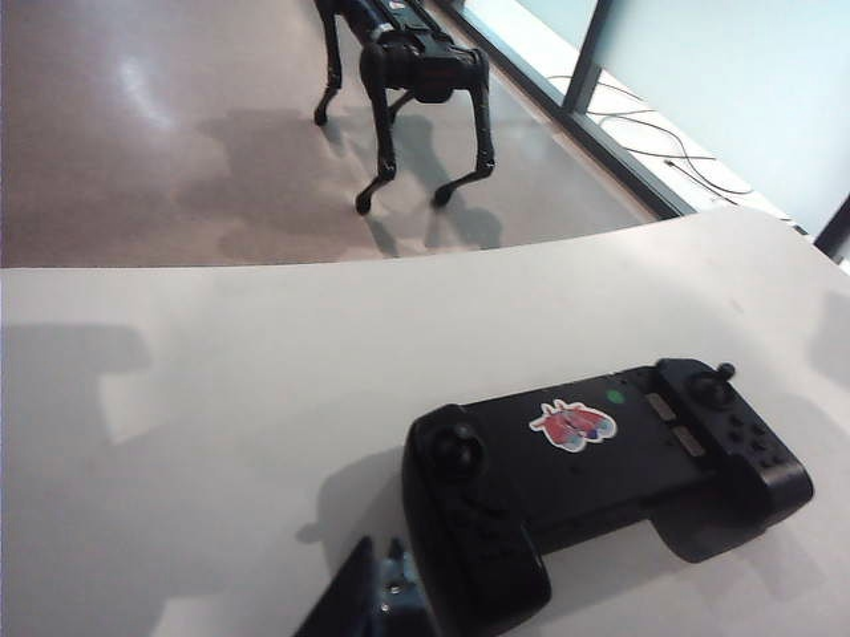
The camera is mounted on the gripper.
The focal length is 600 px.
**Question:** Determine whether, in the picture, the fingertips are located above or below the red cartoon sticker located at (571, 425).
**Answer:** below

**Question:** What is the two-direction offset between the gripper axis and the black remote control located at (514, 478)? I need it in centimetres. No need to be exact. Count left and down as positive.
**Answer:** [-5, 15]

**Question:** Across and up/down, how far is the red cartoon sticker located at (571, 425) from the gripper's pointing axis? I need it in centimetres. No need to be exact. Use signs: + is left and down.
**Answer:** [-9, 15]

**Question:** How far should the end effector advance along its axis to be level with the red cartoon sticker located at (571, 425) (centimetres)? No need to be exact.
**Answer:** 22

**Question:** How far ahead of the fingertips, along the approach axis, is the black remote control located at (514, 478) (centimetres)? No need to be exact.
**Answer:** 17

